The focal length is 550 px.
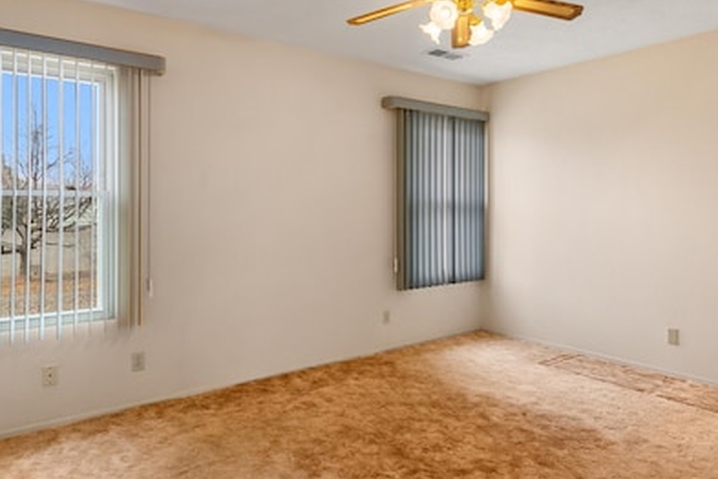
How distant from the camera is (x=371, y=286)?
488cm

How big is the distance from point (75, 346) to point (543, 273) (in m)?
3.70

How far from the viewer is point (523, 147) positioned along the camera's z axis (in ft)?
16.9

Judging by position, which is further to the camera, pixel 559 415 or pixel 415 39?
pixel 415 39

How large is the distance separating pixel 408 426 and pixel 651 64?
3248 mm

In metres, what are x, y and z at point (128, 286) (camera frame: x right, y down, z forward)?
(-1.44, 0.28, 3.71)

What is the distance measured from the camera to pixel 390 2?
337 centimetres

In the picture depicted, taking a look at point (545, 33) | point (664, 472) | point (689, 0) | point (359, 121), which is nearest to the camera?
point (664, 472)

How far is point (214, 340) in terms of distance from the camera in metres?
4.12

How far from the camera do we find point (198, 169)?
3977mm

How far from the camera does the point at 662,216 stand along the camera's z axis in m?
4.09

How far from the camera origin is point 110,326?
3.71 metres

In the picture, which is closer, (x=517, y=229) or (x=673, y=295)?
(x=673, y=295)

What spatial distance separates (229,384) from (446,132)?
2900 millimetres

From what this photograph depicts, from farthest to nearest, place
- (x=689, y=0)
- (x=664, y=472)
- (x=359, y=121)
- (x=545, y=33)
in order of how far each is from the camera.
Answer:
(x=359, y=121) > (x=545, y=33) > (x=689, y=0) > (x=664, y=472)

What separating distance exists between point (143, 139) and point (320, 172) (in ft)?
4.47

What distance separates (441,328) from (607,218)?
1.88m

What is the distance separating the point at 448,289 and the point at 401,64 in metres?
2.19

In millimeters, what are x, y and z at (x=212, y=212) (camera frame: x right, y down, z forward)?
(-1019, -198, 4059)

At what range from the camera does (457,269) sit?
5.34 m

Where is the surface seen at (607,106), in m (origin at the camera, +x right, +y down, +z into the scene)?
(2.09, -1.11, 4.39)

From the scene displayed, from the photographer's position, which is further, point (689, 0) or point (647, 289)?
point (647, 289)

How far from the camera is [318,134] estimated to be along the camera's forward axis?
178 inches
